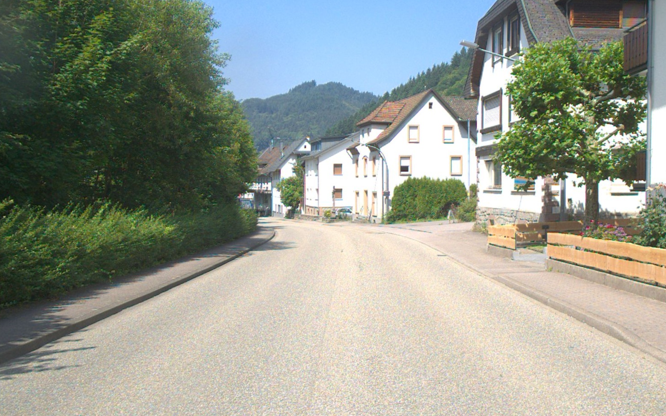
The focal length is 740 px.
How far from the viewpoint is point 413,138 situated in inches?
2685

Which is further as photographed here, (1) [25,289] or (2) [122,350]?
(1) [25,289]

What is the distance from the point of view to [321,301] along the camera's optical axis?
12180 millimetres

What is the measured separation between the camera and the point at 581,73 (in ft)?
74.1

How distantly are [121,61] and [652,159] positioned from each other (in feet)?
46.8

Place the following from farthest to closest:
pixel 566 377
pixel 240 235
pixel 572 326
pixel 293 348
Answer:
1. pixel 240 235
2. pixel 572 326
3. pixel 293 348
4. pixel 566 377

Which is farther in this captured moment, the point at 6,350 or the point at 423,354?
the point at 6,350

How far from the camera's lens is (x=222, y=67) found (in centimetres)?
2799

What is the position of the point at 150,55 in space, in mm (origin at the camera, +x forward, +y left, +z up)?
(23798, 5797, 4643)

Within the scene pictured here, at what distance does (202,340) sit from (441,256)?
16336 mm

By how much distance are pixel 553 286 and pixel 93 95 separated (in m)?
12.5

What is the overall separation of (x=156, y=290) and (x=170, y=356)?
6.66 meters

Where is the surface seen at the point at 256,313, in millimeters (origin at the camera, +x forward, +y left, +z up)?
(11224, 1156, -1518)

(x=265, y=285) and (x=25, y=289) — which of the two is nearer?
(x=25, y=289)

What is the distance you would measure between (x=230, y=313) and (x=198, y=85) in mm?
15361

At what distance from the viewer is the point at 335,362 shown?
7373 millimetres

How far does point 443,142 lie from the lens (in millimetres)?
68664

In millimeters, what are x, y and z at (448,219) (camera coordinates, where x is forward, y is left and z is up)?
(51950, -8196, -810)

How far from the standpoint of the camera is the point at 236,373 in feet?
23.4

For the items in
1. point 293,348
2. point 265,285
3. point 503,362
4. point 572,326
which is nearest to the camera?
point 503,362

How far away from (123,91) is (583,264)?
1503 cm

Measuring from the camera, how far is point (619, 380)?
666cm

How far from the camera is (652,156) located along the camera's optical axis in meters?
17.2
